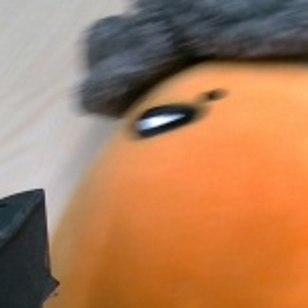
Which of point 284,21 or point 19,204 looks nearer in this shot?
point 19,204

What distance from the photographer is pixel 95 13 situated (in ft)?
1.24

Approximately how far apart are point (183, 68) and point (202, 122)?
0.108 ft

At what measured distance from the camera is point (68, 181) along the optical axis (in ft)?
0.83

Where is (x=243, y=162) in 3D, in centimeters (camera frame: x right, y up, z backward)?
(2.2, -0.2, -11.1)

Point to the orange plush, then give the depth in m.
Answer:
[224,249], 0.106 m

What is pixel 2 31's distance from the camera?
36.8 cm

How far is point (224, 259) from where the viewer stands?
0.11m

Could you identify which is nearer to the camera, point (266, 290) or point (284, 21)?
point (266, 290)

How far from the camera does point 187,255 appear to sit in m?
0.10

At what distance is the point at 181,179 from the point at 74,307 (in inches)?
1.51

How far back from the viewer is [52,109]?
29.7 cm

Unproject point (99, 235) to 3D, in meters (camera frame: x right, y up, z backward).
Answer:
(-0.014, -0.021, -0.113)

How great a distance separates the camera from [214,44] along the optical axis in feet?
0.48

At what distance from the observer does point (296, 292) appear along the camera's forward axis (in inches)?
4.22

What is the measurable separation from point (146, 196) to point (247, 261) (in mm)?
29

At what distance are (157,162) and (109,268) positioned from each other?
0.03m

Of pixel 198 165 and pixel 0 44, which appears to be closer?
pixel 198 165
